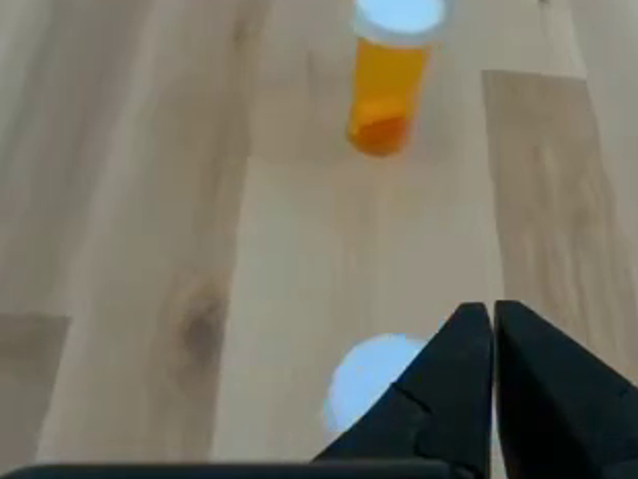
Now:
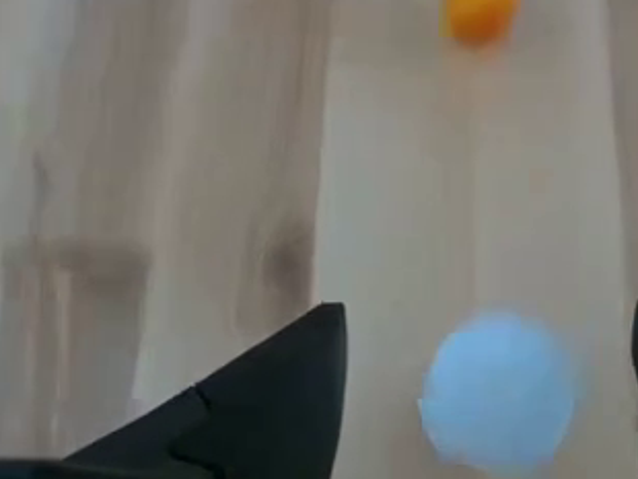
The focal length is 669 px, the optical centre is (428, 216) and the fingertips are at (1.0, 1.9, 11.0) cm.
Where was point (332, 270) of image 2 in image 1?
[245, 335]
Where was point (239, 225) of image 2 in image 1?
[156, 296]
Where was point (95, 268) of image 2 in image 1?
[8, 334]
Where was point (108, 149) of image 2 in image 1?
[31, 230]
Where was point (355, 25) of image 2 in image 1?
[272, 135]
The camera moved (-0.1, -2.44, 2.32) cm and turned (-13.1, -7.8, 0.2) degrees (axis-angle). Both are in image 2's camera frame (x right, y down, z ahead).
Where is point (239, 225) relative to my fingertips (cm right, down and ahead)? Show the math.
In image 1: (156, 296)
Lens distortion: small
Without the rotation = (156, 296) rotated by (13.1, 7.8, -0.2) degrees = (258, 143)
Shift in y = 143 − 225 = -82 px
Pixels from centre = 143 − 216 = -73 px
Depth = (focal length × move down − pixels from centre × move ahead) ÷ shift = (669 × (-2.44) − (-73) × 2.32) ÷ (-82) = (-1632.36 − (-169.36)) ÷ (-82) = -1463 ÷ (-82) = 17.8 cm
Right of the camera = (x − centre x) × depth ÷ focal length = (239 − 428) × 17.8 ÷ 669 = -5.0 cm
Down from the camera = (y − centre y) × depth ÷ focal length = (225 − 216) × 17.8 ÷ 669 = 0.2 cm
Offset = (right, down, depth) − fingertips = (-5.0, 0.2, 17.8) − (1.0, 1.9, 11.0) = (-6.0, -1.7, 6.8) cm
Is that point where the fingertips would close? no
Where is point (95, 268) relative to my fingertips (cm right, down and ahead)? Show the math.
In image 1: (8, 334)
Lens distortion: small
Without the rotation = (8, 334) rotated by (13.1, 7.8, -0.2) degrees = (130, 178)
Shift in y = 178 − 268 = -90 px
Pixels from centre = 178 − 216 = -38 px
Depth = (focal length × move down − pixels from centre × move ahead) ÷ shift = (669 × (-2.44) − (-38) × 2.32) ÷ (-90) = (-1632.36 − (-88.16)) ÷ (-90) = -1544.2 ÷ (-90) = 17.2 cm
Right of the camera = (x − centre x) × depth ÷ focal length = (95 − 428) × 17.2 ÷ 669 = -8.6 cm
Down from the camera = (y − centre y) × depth ÷ focal length = (268 − 216) × 17.2 ÷ 669 = 1.3 cm
Offset = (right, down, depth) − fingertips = (-8.6, 1.3, 17.2) − (1.0, 1.9, 11.0) = (-9.6, -0.6, 6.2) cm
Is that point where the fingertips would close? no
